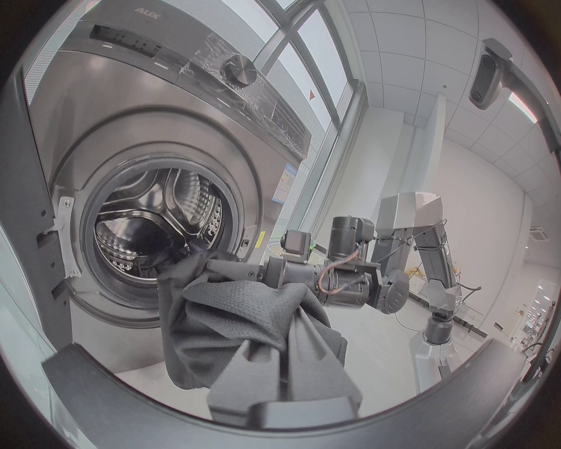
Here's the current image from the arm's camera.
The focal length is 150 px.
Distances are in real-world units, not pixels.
Pixel (x=385, y=101) lies at a distance from pixel (x=190, y=207) of about 316 centimeters.
The 3D distance between pixel (x=338, y=195) and pixel (x=328, y=125) comes to 109 centimeters.
The distance from the camera to pixel (x=338, y=195) is 236 centimeters.
